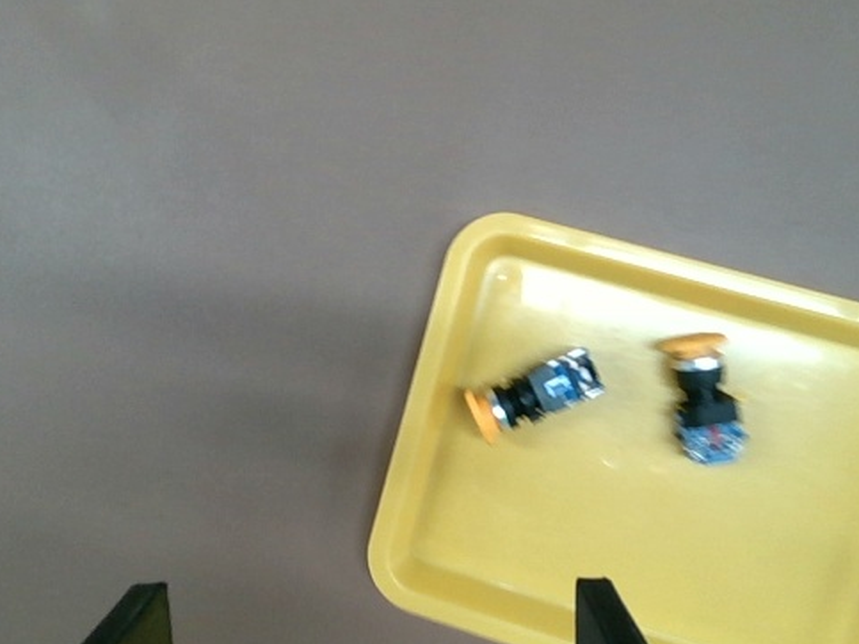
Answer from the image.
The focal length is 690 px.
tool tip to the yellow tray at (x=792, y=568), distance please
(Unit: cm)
37.9 cm.
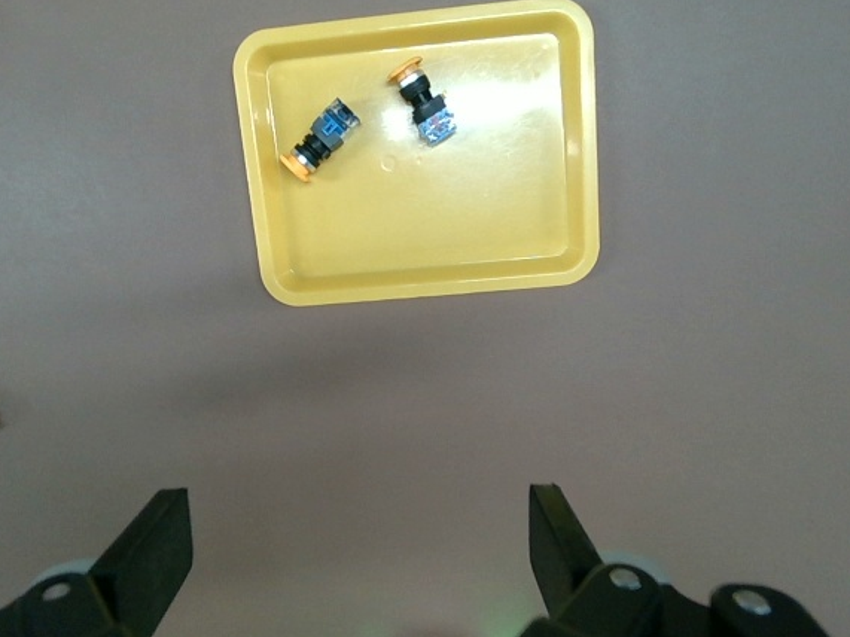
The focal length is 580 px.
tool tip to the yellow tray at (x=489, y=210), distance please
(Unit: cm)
44.6 cm.
